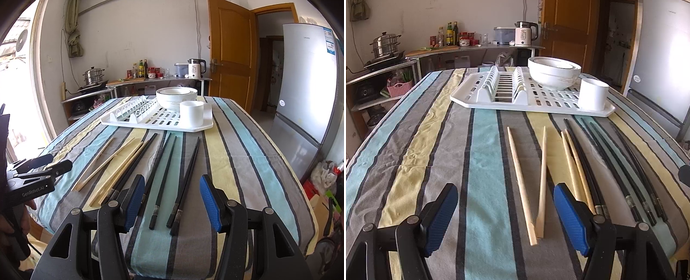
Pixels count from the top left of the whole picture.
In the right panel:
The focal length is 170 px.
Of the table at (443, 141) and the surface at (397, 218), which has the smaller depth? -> the surface at (397, 218)
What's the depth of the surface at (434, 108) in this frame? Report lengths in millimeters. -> 335 millimeters
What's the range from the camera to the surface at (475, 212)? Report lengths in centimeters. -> 15.7 centimeters
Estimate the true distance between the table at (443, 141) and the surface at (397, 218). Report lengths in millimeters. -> 141 millimeters
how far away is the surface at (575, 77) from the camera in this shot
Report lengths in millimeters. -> 413 millimeters
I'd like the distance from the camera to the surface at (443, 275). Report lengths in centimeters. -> 9.7 centimeters
